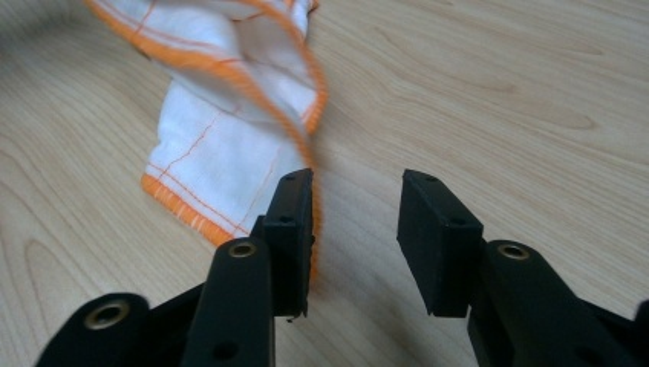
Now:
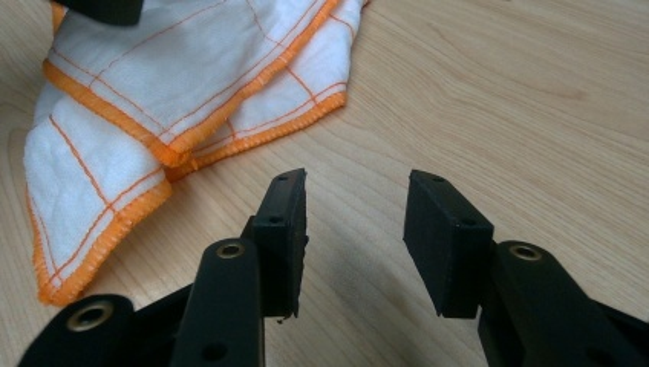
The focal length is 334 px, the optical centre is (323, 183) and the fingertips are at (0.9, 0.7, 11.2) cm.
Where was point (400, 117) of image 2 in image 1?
[346, 116]
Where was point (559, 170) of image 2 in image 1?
[490, 157]
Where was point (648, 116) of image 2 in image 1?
[569, 106]
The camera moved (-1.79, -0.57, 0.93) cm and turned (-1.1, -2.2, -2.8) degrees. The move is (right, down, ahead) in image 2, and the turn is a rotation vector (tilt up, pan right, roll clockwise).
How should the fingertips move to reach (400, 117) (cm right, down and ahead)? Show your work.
In image 1: (346, 116)
Lens distortion: small
Without the rotation = (346, 116) rotated by (1.1, 2.2, 2.8) degrees = (362, 111)
Disparity in x = 362 - 400 = -38 px
Pixels from centre = 362 - 323 = 39 px
Depth = (focal length * move right - pixels from centre * move ahead) / disparity = (334 * (-1.79) - 39 * 0.93) / (-38) = (-597.86 - 36.27) / (-38) = -634.13 / (-38) = 16.7 cm
Right of the camera = (x - centre x) * depth / focal length = (400 - 323) * 16.7 / 334 = 3.8 cm
Down from the camera = (y - centre y) * depth / focal length = (117 - 183) * 16.7 / 334 = -3.3 cm
Offset = (right, down, depth) - fingertips = (3.8, -3.3, 16.7) - (0.9, 0.7, 11.2) = (2.9, -4.0, 5.5) cm
Between the fingers? no
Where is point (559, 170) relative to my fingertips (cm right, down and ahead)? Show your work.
In image 1: (490, 157)
Lens distortion: small
Without the rotation = (490, 157) rotated by (1.1, 2.2, 2.8) degrees = (508, 159)
Disparity in x = 508 - 559 = -51 px
Pixels from centre = 508 - 323 = 185 px
Depth = (focal length * move right - pixels from centre * move ahead) / disparity = (334 * (-1.79) - 185 * 0.93) / (-51) = (-597.86 - 172.05) / (-51) = -769.91 / (-51) = 15.1 cm
Right of the camera = (x - centre x) * depth / focal length = (559 - 323) * 15.1 / 334 = 10.7 cm
Down from the camera = (y - centre y) * depth / focal length = (170 - 183) * 15.1 / 334 = -0.6 cm
Offset = (right, down, depth) - fingertips = (10.7, -0.6, 15.1) - (0.9, 0.7, 11.2) = (9.8, -1.3, 3.9) cm
Between the fingers? no
